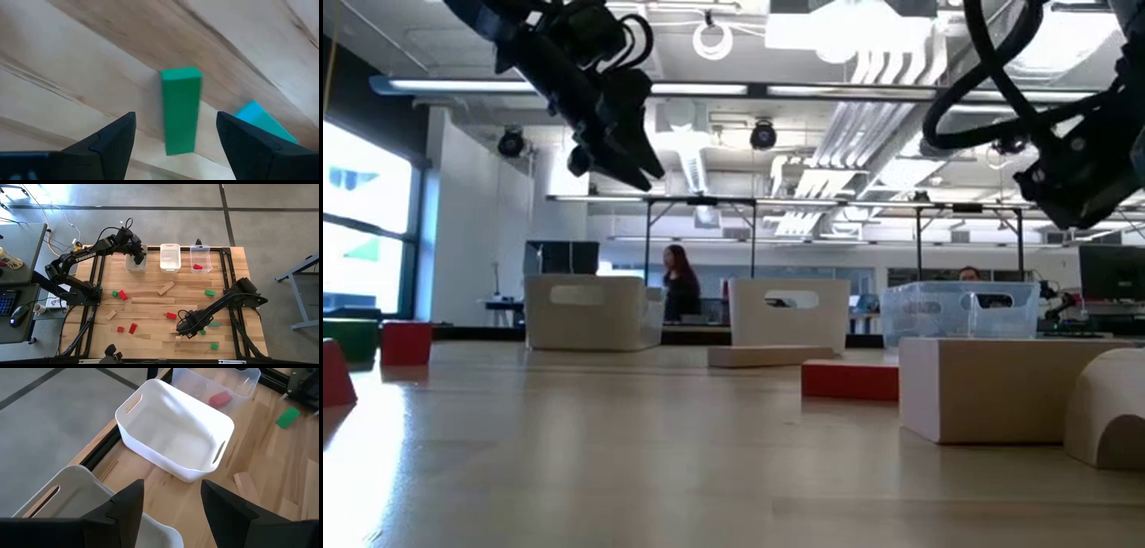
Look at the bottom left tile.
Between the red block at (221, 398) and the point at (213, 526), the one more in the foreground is the point at (213, 526).
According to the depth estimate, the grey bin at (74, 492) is 274 millimeters from the camera.
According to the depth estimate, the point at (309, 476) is 378 millimeters from the camera.
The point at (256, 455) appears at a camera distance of 382 millimeters.
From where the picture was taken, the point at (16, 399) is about 1362 millimeters away.
